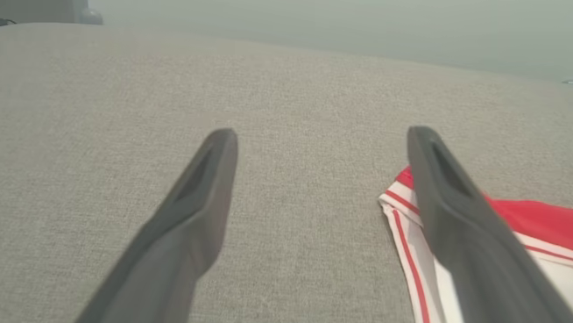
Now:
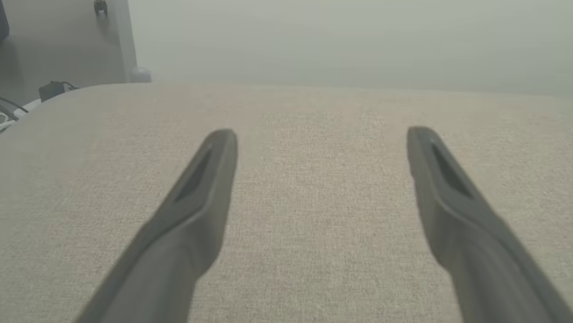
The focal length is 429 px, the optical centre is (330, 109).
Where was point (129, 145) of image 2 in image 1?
[58, 93]
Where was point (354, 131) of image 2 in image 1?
[321, 97]
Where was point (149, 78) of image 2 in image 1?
[100, 21]
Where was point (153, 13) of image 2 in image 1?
out of view
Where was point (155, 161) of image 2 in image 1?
[86, 114]
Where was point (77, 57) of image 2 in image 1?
out of view
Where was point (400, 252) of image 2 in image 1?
[364, 239]
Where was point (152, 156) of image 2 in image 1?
[84, 108]
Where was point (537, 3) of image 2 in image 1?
out of view
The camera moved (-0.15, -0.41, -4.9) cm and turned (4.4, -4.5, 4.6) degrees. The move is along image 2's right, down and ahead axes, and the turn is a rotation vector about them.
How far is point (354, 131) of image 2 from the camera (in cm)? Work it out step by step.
In image 1: (321, 97)
Lens distortion: small
With the camera's turn undone = (321, 97) rotated by (-4.4, 4.5, -4.6) degrees = (355, 129)
Parallax in y = 129 - 131 = -2 px, too small to triangulate
Depth ~ 45.9 cm
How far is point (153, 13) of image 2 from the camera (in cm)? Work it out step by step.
In image 1: out of view, so can't triangulate
Depth ~ 87.1 cm
